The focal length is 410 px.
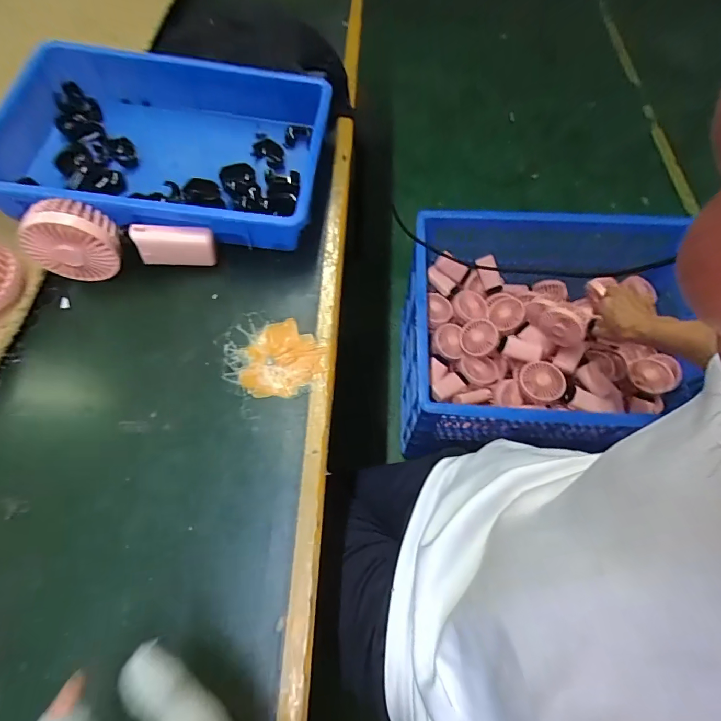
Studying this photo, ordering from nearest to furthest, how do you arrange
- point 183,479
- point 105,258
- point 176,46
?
point 183,479 < point 105,258 < point 176,46

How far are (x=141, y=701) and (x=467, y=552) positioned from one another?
0.957ft

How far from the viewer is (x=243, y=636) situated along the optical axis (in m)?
0.319

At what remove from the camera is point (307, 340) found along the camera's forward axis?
426 millimetres

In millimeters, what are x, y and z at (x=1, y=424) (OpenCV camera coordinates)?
(-342, 61, 385)

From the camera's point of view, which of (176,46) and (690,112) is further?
(690,112)

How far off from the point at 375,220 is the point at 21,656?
1322 millimetres

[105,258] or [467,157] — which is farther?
[467,157]

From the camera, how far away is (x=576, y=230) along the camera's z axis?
935 millimetres

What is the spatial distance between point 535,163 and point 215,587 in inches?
67.38

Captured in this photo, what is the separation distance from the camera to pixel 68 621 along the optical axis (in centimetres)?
31.8

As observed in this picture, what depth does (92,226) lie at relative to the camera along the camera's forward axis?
0.395 metres

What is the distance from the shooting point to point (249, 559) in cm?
34.4

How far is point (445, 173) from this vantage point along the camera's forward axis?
4.944ft

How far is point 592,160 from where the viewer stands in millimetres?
1587

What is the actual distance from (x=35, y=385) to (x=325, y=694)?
17.40 inches

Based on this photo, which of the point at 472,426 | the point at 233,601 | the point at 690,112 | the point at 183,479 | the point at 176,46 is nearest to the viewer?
the point at 233,601

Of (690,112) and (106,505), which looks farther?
(690,112)

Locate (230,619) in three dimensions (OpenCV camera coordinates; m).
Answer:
(-0.102, 0.204, 0.323)

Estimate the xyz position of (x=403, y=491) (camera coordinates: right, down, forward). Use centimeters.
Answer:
(5.3, 16.2, 50.9)

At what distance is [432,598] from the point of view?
0.399 metres

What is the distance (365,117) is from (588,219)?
758 mm

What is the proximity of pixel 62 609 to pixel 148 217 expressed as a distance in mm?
360
